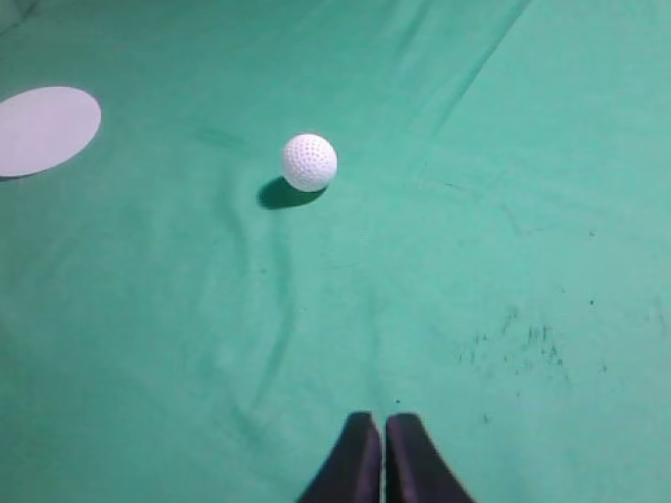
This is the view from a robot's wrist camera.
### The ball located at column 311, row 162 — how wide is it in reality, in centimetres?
about 3.8 cm

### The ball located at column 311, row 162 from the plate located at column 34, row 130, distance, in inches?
about 12.1 in

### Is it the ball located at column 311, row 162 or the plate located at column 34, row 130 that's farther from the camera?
the plate

